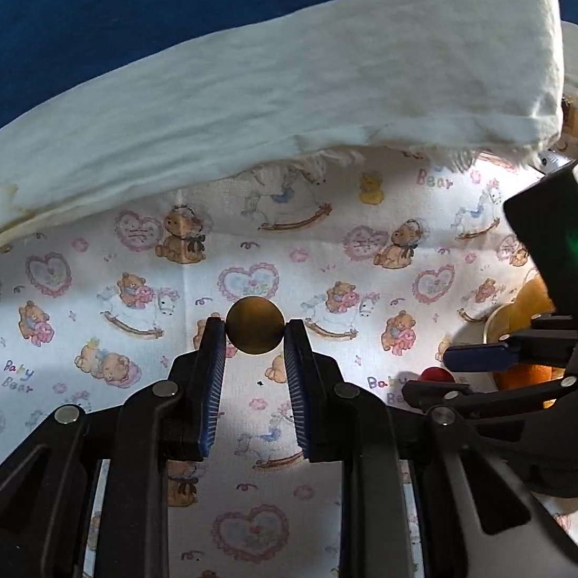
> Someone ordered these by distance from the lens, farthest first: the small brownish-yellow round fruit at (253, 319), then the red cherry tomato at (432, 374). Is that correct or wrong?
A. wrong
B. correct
A
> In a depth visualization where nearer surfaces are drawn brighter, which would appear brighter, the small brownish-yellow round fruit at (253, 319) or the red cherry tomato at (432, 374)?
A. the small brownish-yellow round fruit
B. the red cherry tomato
A
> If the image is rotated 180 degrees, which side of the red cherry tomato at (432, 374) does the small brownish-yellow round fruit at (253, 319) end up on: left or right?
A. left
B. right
B
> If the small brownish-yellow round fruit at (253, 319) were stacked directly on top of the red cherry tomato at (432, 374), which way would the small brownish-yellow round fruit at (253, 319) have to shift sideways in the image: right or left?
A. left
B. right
B
